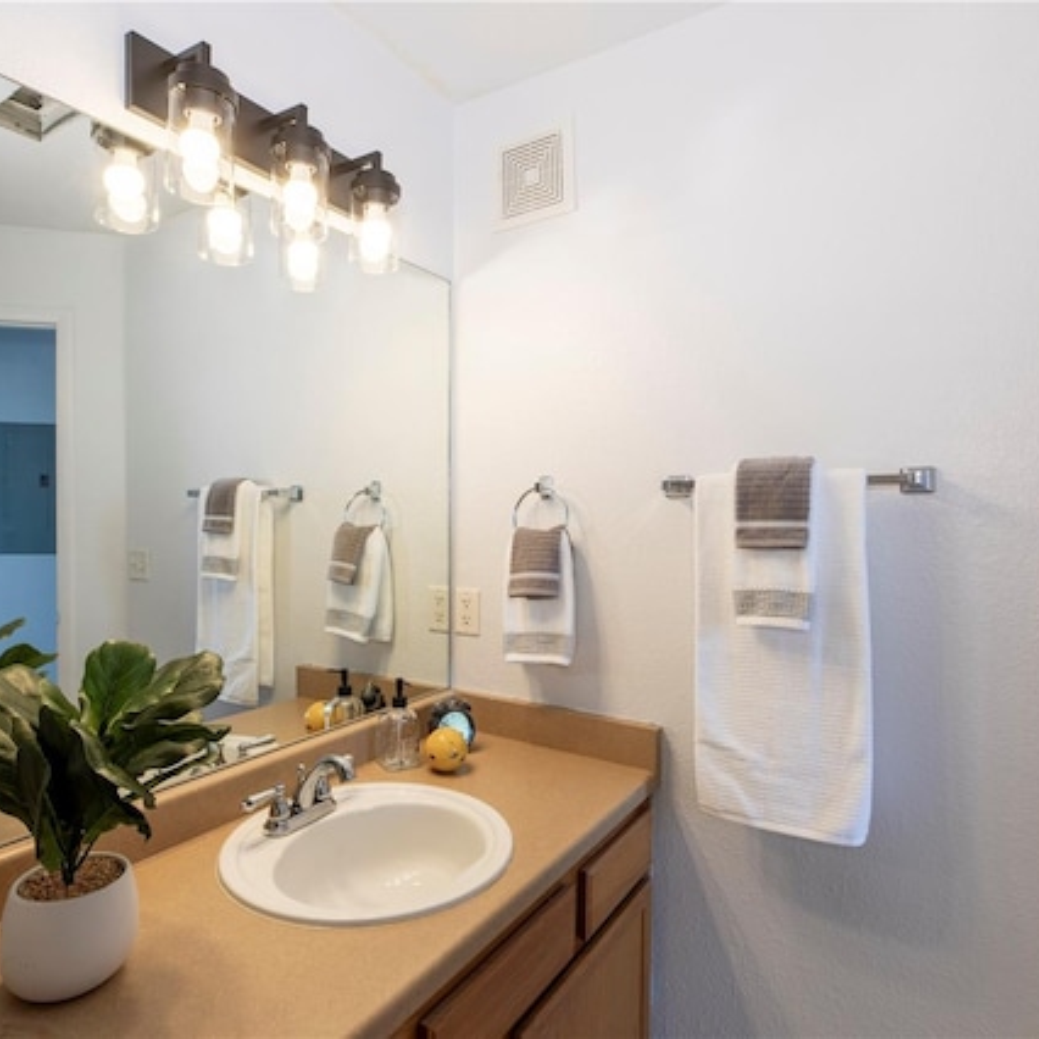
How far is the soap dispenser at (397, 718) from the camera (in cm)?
148.3
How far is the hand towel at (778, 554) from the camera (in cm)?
120.1
